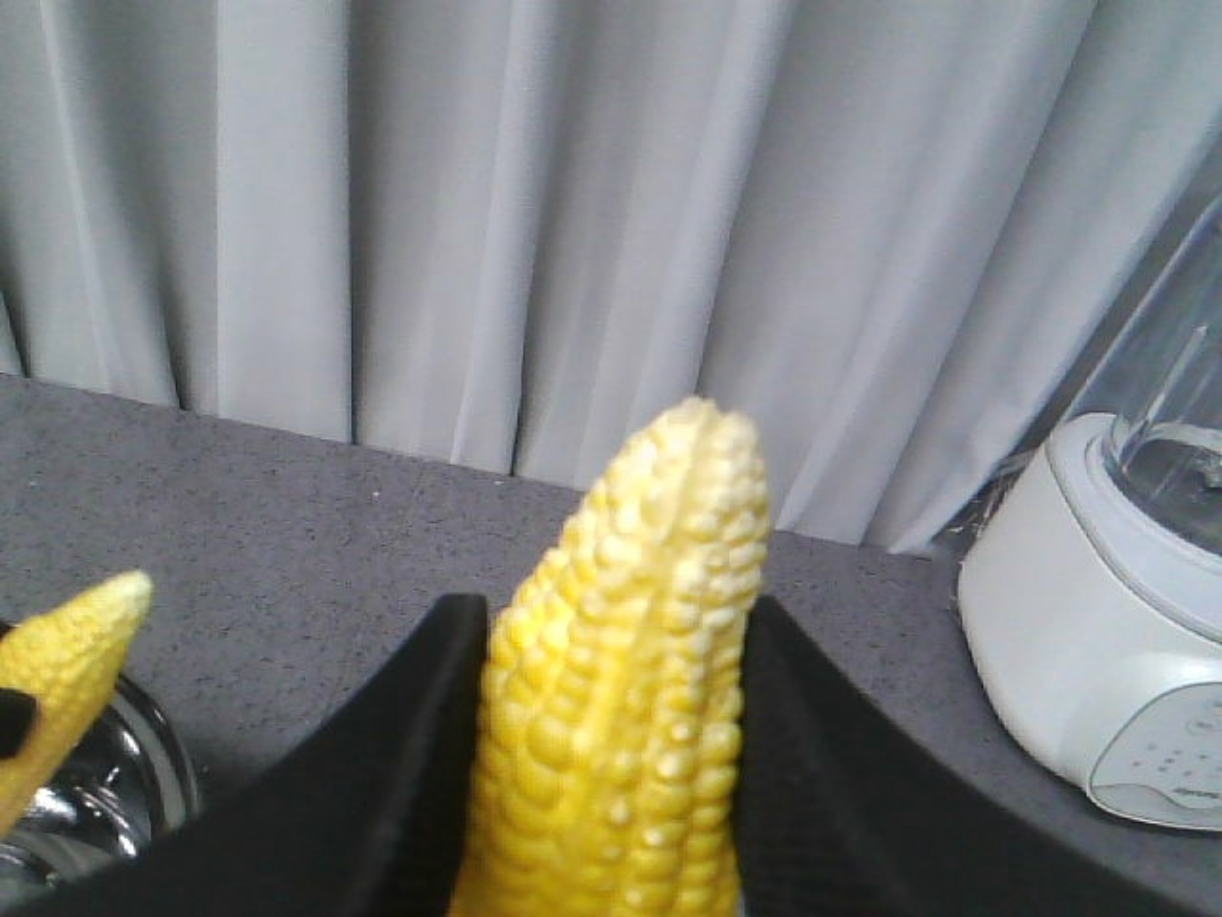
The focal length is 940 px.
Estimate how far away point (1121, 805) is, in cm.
56.9
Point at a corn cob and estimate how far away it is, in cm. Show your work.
Pixel: (604, 774)
Edge pixels: (489, 650), (737, 670)
Span in the image = sqrt((737 - 489)^2 + (670 - 650)^2) = 249 px
Real span ≈ 2.9 cm
Distance = focal length * real span / span in the image = 940 * 2.9 / 249 = 10.9 cm
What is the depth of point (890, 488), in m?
0.70
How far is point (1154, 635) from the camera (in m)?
0.50
